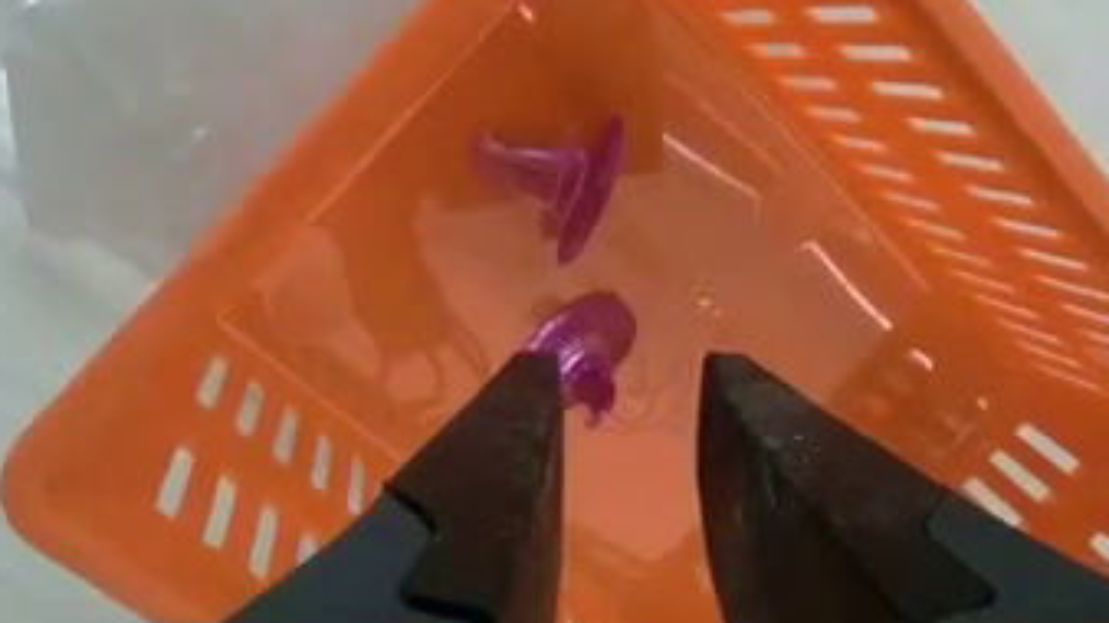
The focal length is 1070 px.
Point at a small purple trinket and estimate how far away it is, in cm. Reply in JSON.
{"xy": [592, 332], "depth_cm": 18.0}
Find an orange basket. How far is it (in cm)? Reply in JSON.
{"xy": [874, 234], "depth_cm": 18.8}
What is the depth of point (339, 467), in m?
0.167
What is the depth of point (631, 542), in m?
0.196
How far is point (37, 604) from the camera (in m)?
0.176
